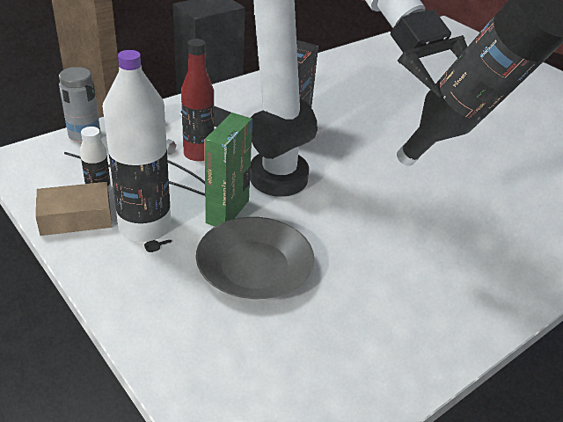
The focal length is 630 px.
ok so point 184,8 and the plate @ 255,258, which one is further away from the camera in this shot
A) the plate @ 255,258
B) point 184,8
B
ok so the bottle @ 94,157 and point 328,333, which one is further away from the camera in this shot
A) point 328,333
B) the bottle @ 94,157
B
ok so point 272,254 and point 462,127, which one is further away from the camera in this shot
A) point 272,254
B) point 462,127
A
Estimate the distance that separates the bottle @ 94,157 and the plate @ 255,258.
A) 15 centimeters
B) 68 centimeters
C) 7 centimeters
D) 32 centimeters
D
